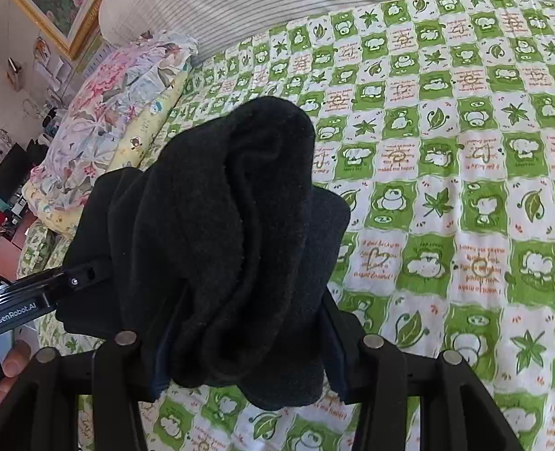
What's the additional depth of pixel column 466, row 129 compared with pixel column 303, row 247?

around 0.104 m

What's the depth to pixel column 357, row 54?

around 0.331 m

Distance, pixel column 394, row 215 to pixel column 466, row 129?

around 0.111 m

